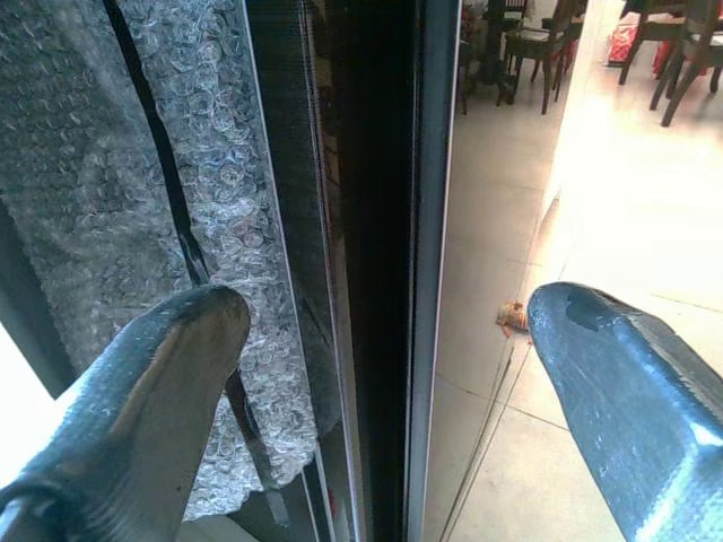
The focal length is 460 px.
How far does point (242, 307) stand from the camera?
0.333ft

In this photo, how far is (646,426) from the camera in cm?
6.4

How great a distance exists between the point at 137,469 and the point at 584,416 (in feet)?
0.235

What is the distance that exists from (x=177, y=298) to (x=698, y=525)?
0.084 meters

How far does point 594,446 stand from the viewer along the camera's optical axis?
0.255ft

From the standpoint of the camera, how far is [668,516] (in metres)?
0.061

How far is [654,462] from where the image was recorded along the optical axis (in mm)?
63

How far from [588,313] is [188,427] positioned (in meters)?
0.071

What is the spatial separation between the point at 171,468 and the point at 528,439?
973 mm

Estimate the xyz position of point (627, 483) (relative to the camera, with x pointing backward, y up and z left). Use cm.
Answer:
(-6.8, -3.2, -4.0)

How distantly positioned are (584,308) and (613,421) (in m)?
0.021

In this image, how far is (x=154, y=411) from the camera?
0.063 metres

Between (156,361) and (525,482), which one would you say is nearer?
(156,361)

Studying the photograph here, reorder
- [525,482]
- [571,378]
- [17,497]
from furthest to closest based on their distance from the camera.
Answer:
1. [525,482]
2. [571,378]
3. [17,497]

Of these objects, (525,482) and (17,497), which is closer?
(17,497)

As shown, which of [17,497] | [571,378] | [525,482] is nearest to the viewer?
[17,497]

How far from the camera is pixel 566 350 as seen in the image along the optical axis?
0.085 metres

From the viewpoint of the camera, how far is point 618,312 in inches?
3.08

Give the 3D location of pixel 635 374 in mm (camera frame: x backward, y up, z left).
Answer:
(-66, -15, -39)

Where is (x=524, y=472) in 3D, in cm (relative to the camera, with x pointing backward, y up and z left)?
(-86.7, -39.0, -31.0)

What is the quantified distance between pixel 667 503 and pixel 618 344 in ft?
0.071

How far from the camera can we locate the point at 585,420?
0.080 meters
